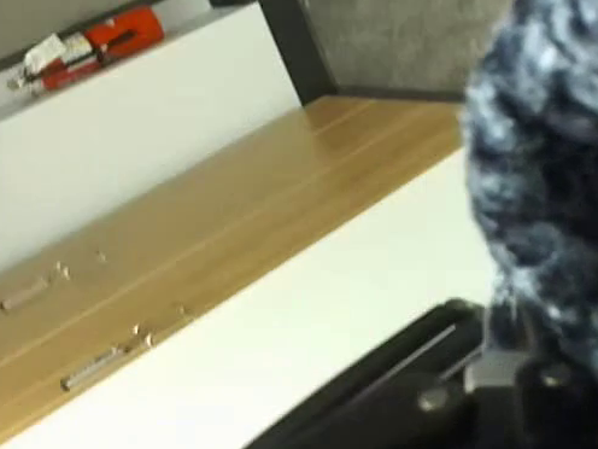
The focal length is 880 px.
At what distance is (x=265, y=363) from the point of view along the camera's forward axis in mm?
1249

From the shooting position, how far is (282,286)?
4.798 ft

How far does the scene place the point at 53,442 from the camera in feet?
4.258

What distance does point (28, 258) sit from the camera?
2.953 metres

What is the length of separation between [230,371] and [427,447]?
46.34 inches

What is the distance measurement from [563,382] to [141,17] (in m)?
3.176

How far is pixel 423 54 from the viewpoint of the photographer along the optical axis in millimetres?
2688

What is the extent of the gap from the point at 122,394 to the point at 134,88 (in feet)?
6.226

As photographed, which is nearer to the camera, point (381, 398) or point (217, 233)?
point (381, 398)

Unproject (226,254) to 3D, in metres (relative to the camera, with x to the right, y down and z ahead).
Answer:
(-0.184, 0.076, 2.325)

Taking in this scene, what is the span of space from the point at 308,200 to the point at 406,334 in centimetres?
146.0

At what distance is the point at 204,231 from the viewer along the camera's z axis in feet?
8.362

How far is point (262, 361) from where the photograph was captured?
1263 millimetres

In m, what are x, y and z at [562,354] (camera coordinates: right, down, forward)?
(0.040, 0.020, 0.131)

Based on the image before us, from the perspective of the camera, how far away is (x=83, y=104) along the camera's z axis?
299.6 cm

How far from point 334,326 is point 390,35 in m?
1.707

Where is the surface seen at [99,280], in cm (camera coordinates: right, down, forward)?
(-54.0, 15.4, 249.9)

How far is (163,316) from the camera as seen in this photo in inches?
82.81

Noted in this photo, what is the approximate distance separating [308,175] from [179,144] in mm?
726
